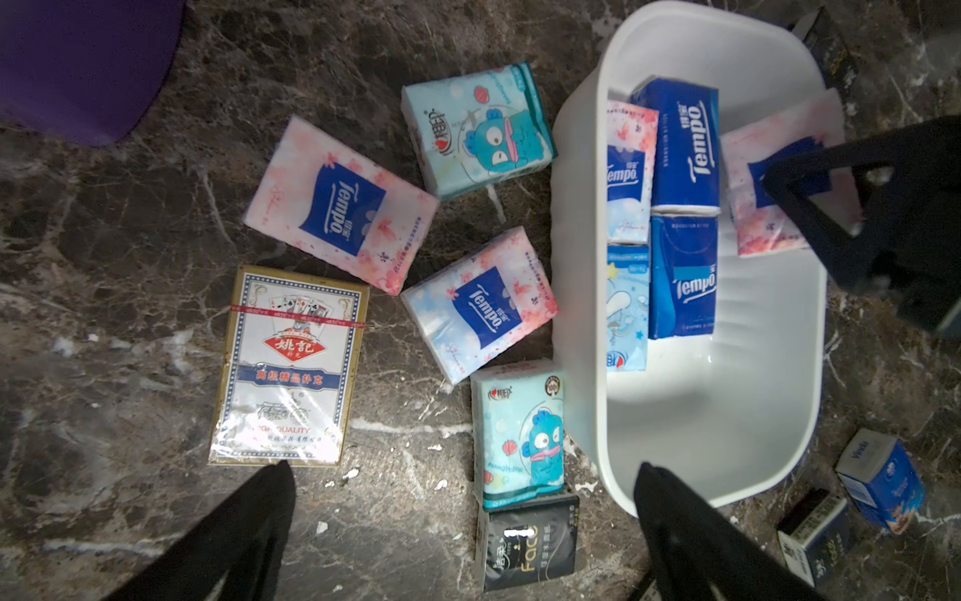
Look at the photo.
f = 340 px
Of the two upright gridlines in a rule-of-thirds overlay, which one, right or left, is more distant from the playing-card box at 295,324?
right

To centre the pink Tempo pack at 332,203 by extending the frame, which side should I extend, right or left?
left

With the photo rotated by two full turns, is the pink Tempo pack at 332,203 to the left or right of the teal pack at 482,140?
left

